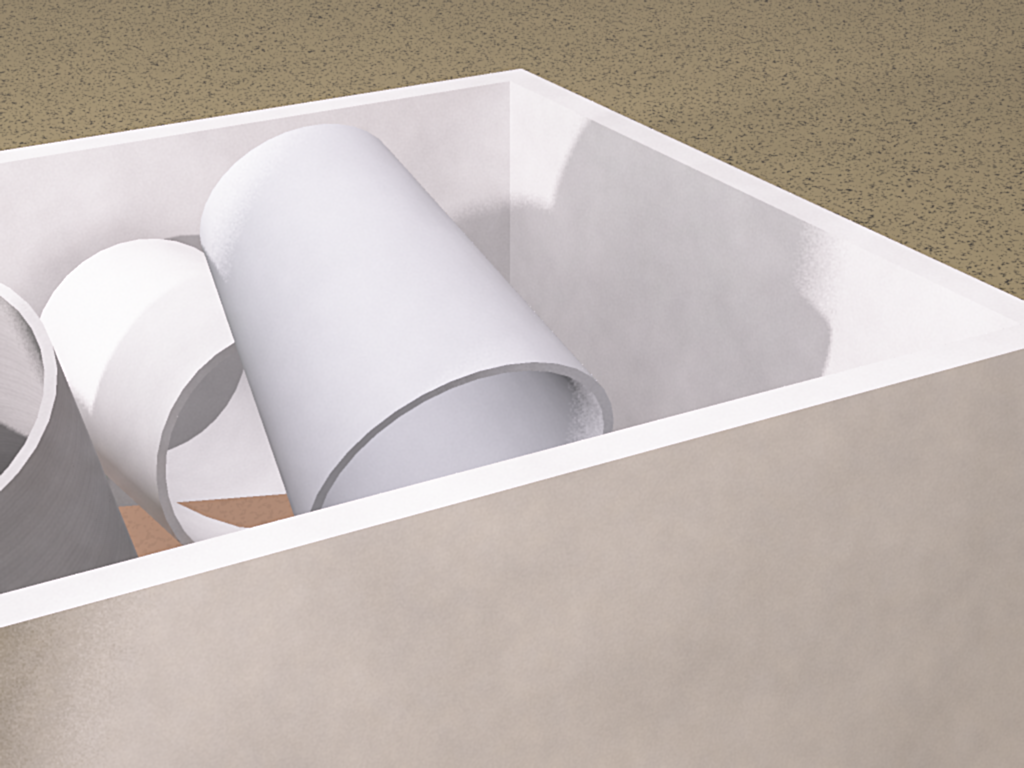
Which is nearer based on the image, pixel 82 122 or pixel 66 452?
pixel 66 452

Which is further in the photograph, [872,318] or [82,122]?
[82,122]

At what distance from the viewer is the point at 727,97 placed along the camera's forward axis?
1496 mm

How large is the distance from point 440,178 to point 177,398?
0.667 ft

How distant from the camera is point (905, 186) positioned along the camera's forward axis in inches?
51.46

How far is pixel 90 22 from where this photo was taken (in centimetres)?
170.1

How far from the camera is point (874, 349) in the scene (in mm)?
587

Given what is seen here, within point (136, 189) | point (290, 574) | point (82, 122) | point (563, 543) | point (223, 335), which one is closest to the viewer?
point (290, 574)

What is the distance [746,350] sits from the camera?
0.646m

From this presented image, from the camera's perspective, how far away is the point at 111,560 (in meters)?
0.511

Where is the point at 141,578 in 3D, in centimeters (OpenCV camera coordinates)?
(-7.7, 4.1, 40.6)

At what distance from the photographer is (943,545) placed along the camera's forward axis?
0.528 metres

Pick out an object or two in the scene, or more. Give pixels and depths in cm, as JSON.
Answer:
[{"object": "cup", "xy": [379, 325], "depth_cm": 49.3}]

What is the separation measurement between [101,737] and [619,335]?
0.342 m

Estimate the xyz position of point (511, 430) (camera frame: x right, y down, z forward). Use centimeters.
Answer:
(0.0, 1.3, 55.5)

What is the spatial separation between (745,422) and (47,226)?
0.983 feet

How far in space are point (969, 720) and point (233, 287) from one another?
244 millimetres

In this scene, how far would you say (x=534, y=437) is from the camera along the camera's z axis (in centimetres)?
55.0
